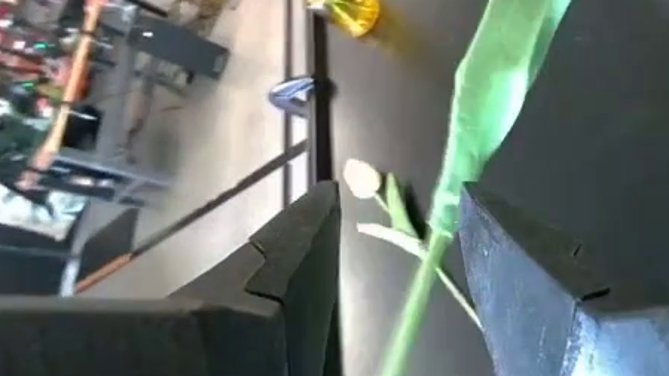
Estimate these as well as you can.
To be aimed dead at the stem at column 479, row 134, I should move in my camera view up.
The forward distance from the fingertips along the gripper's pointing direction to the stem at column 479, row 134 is 1.7 centimetres.
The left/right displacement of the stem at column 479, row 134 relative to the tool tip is 2.0 centimetres to the right.
